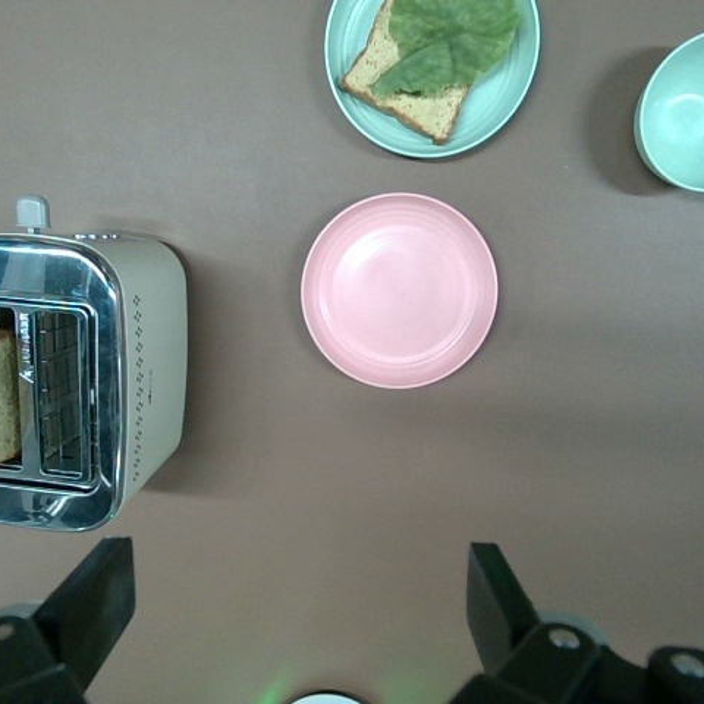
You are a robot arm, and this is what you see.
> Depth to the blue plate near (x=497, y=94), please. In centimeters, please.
54.3 centimetres
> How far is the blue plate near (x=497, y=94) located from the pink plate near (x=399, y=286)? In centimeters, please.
20.7 centimetres
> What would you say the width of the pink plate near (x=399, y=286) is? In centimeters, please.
20.2 centimetres
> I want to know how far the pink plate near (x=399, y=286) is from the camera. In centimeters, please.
59.7 centimetres
